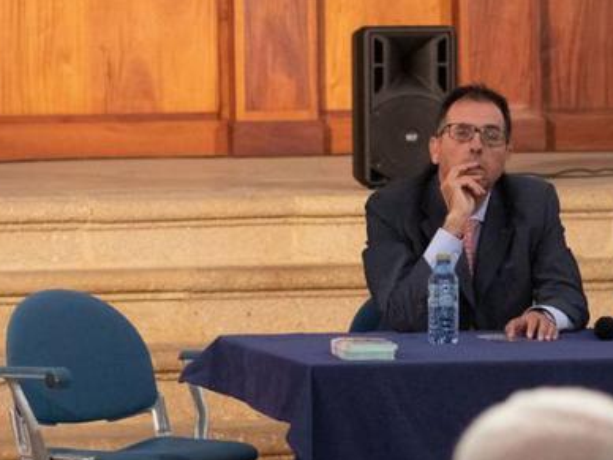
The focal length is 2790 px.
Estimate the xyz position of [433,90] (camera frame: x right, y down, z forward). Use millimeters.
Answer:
(473, -517, 10390)

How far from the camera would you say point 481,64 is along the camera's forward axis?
12.4m

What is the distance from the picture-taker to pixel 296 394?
5.70 metres

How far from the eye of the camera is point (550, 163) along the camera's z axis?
457 inches

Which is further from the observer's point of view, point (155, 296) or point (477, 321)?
point (155, 296)

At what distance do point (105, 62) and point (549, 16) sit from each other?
2.02 metres

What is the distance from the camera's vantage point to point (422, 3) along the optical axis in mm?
12510

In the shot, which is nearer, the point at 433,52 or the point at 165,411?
the point at 165,411

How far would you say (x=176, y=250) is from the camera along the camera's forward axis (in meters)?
9.63

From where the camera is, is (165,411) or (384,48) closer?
(165,411)

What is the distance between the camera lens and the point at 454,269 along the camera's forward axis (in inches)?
246

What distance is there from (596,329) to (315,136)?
6.22 metres

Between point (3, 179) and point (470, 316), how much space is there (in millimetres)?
4721

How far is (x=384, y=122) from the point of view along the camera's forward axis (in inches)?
402

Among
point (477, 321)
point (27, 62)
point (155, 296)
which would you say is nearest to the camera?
point (477, 321)

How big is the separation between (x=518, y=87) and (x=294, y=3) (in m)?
1.09

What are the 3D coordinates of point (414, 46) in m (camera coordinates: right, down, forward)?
(0.40, -0.68, 10.39)

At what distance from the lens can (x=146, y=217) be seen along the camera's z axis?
9.59m

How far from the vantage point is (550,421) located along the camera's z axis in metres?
2.19

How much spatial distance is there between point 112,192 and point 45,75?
230 cm

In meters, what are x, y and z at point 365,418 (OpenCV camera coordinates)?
(0.12, 0.38, 5.65)

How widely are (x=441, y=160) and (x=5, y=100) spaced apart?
597 centimetres

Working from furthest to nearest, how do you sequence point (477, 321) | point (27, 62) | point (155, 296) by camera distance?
point (27, 62)
point (155, 296)
point (477, 321)
